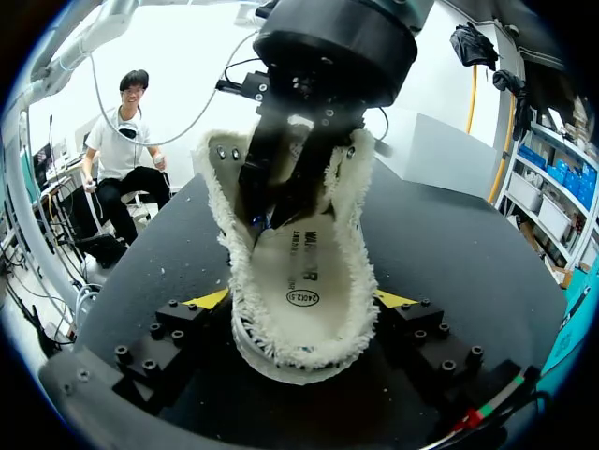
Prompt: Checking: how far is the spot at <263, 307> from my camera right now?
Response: 77 millimeters

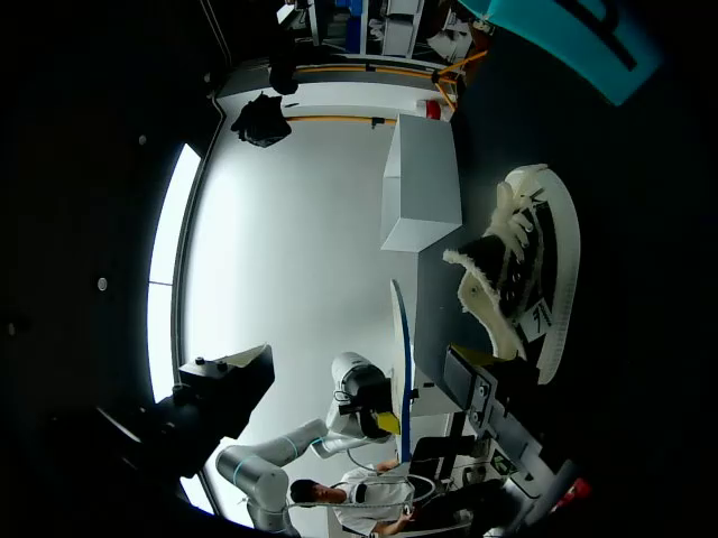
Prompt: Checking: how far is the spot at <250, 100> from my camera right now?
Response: 1863 millimeters

